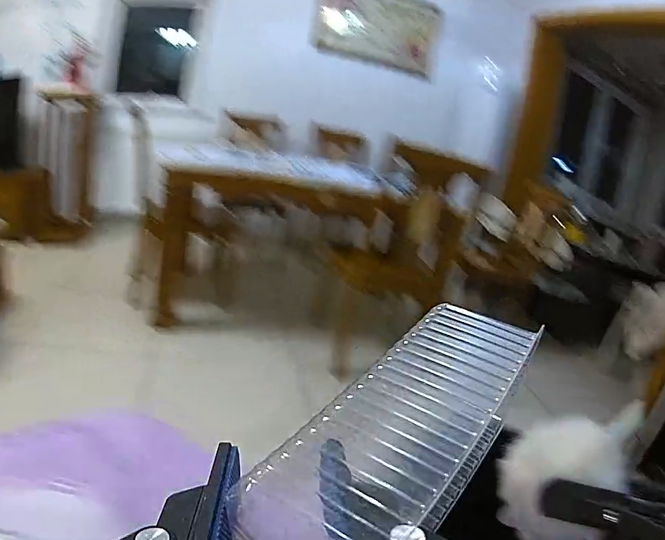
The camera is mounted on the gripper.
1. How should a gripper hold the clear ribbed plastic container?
Gently, without squeezing hard.
2. Compared with the point near (110, 450), is the fluffy ball near (554, 470) closer to the camera? True or false?
true
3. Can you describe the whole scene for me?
This is an indoor room with a pale tiled floor, where a wooden dining table and chairs stand near a white wall with a framed picture. In the foreground, a clear ribbed plastic container is by the gripper, with something purple to the left and something white and fluffy to the right. A wooden-framed opening on the right leads to an area with dark windows.
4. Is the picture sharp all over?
No, much of it is blurred, especially the furniture in the background.
